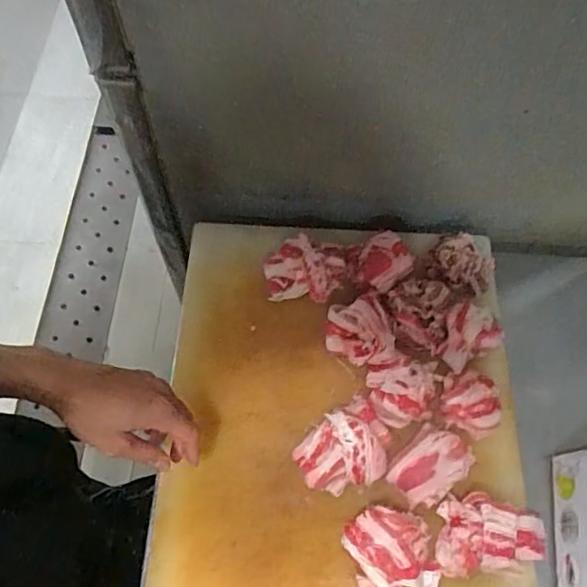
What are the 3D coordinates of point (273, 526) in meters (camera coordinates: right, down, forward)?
(-0.021, 0.245, 0.558)

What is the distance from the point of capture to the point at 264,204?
0.71m

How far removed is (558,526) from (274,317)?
15.21 inches

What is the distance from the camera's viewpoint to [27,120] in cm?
187.6

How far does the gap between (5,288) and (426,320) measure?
1.34 meters

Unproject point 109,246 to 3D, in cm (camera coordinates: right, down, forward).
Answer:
(-56.5, -14.5, 162.4)

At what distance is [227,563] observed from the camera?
0.54m

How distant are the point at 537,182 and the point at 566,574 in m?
0.44

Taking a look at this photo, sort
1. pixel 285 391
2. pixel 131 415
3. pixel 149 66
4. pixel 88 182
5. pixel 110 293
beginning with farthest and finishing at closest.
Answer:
pixel 88 182 > pixel 110 293 > pixel 285 391 > pixel 149 66 > pixel 131 415

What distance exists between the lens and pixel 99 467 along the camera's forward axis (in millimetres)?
930

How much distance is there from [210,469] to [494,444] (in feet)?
1.02

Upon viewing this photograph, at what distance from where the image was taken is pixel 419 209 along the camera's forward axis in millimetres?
700

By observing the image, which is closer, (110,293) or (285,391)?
(285,391)

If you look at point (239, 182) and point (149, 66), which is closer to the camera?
point (149, 66)

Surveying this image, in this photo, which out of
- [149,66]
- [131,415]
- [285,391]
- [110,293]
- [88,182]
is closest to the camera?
[131,415]

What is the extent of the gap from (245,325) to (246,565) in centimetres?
26.1

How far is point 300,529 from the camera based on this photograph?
1.828ft

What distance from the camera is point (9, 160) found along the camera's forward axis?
1.82 metres

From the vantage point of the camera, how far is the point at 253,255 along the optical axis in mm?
682

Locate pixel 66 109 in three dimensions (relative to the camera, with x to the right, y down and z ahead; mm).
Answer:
(-803, -649, 1871)

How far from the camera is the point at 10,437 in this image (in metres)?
0.50

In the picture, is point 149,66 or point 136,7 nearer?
point 136,7

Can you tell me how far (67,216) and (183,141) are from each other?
1.24 m
